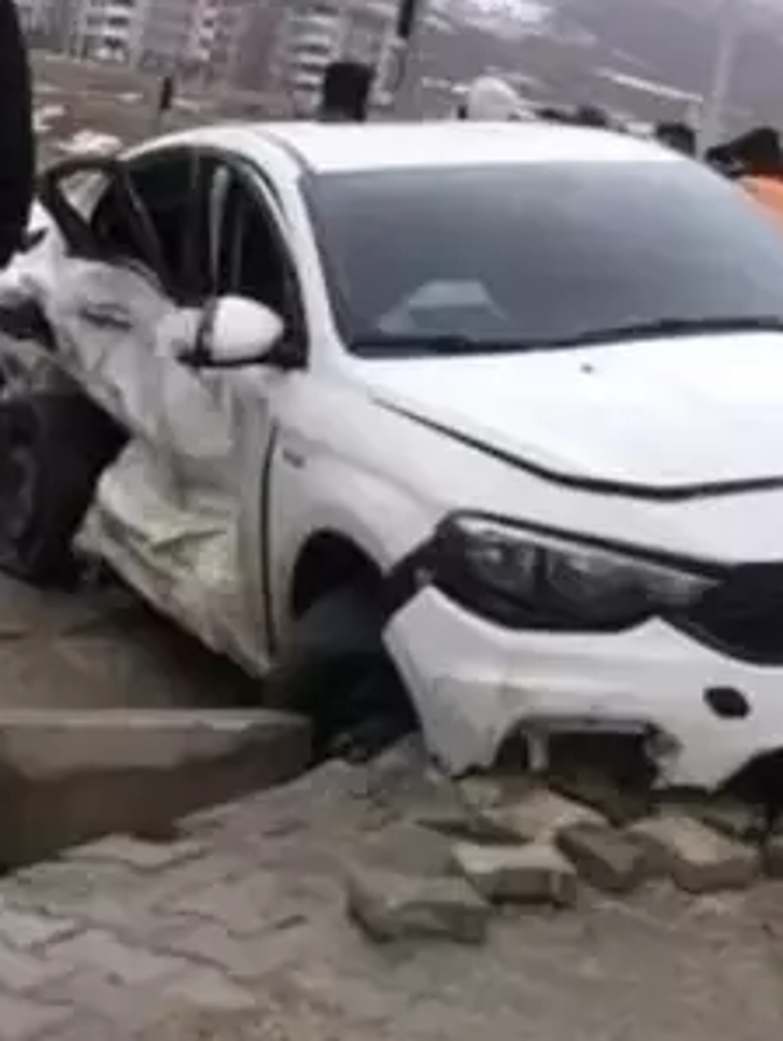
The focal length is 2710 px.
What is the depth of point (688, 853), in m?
5.051
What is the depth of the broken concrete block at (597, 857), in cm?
500.0
